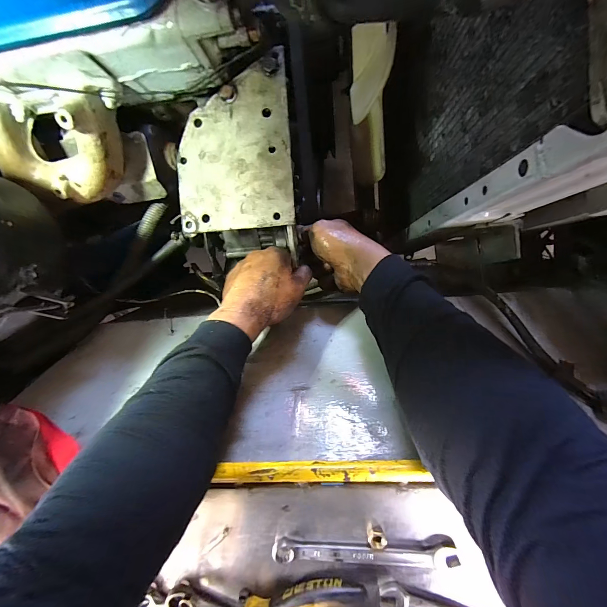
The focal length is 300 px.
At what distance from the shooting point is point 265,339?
404 millimetres

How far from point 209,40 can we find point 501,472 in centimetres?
44.4

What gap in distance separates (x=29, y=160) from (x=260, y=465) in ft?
1.527

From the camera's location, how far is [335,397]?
32.9cm

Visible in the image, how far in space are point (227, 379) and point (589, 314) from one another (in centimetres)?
44.6

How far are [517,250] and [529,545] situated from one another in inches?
12.90

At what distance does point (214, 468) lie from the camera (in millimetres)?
266

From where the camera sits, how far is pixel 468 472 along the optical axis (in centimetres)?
19.9

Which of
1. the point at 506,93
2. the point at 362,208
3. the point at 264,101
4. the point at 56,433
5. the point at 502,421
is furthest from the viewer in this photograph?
the point at 362,208

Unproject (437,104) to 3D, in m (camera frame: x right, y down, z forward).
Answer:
(0.177, -0.263, 0.402)

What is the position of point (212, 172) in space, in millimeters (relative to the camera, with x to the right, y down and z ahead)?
(-111, -160, 371)

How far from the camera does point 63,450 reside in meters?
0.289

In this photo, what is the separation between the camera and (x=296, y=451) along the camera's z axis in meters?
0.294

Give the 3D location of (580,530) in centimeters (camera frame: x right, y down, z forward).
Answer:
(13.4, 11.0, 14.7)

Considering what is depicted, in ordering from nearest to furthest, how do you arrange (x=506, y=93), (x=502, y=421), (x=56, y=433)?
(x=502, y=421)
(x=506, y=93)
(x=56, y=433)

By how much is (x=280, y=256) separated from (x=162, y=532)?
10.51 inches

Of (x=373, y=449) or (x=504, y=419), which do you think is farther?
(x=373, y=449)

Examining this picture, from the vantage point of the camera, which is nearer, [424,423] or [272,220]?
[424,423]

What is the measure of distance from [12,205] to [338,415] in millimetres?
406

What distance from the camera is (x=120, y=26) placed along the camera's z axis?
0.952ft

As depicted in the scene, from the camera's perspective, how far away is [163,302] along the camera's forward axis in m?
0.567

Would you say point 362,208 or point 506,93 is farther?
point 362,208

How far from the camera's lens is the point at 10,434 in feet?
0.940
